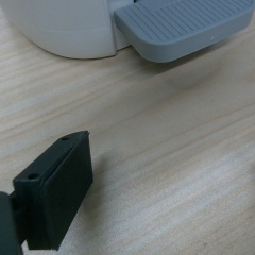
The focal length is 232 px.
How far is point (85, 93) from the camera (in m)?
0.128
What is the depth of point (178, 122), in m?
0.120
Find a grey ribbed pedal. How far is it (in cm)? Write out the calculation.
Position in the image: (185, 25)
Opposite edges: (121, 31), (238, 31)
Apparent size = 238 - 121 = 117 px
Actual size ≈ 6.0 cm
Depth = focal length · actual size / apparent size = 232 · 6.0 / 117 = 11.9 cm
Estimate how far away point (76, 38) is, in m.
0.124
